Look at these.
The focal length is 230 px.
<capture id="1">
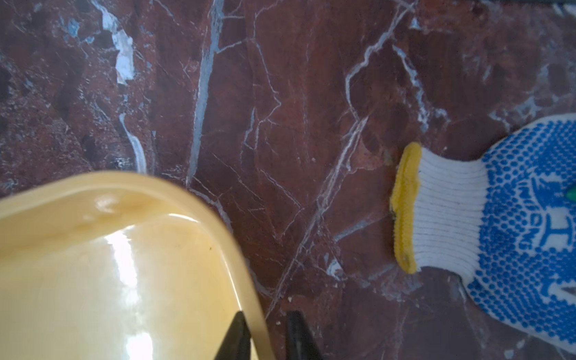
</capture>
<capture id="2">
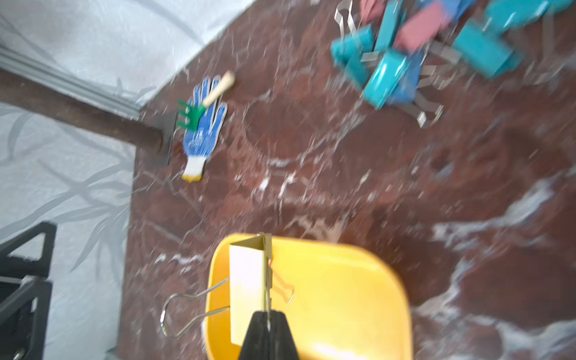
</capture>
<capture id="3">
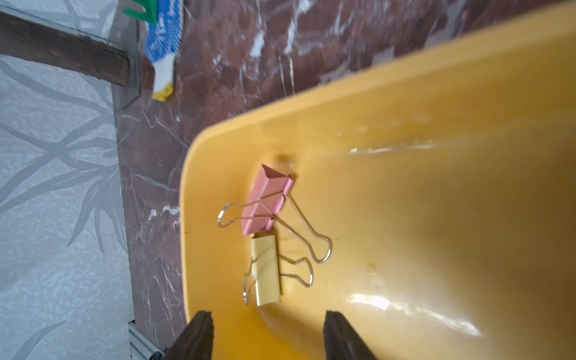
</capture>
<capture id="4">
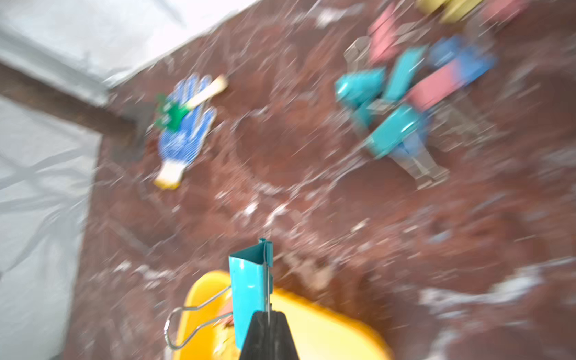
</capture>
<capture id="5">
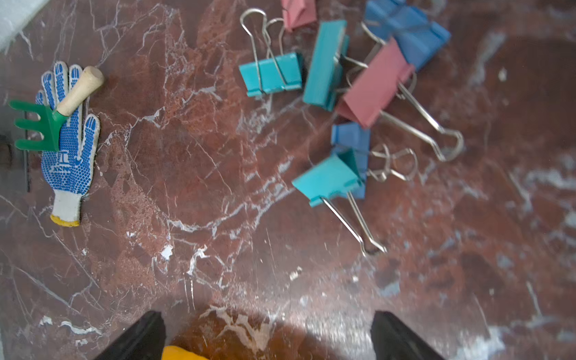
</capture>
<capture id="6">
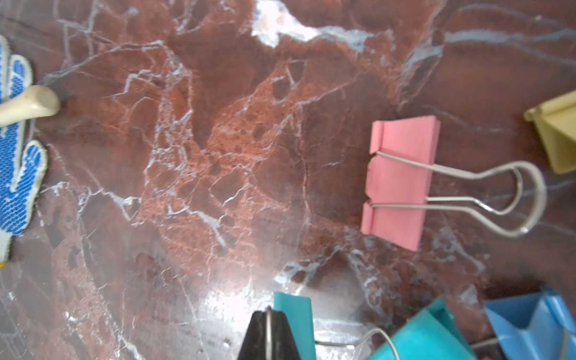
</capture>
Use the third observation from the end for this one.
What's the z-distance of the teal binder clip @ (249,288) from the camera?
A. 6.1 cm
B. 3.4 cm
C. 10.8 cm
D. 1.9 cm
C
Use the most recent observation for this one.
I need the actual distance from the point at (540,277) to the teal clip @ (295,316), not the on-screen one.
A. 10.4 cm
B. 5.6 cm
A
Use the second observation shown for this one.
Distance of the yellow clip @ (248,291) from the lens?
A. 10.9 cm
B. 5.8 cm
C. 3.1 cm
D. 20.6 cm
A
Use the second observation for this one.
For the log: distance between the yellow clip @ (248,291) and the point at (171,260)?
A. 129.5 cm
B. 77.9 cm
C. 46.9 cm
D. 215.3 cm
C
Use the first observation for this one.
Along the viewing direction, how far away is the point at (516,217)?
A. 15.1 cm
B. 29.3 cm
A
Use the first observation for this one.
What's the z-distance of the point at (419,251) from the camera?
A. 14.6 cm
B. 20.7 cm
A
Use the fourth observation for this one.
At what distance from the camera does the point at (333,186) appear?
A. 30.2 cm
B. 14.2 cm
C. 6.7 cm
A
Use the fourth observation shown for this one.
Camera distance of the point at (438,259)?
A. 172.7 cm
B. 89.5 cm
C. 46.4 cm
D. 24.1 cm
D
